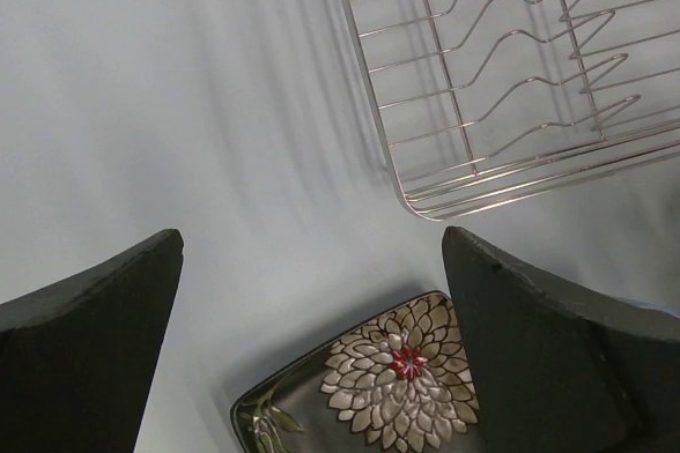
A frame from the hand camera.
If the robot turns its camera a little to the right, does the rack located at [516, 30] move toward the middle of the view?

yes

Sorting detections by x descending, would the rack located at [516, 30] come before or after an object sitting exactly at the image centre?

before

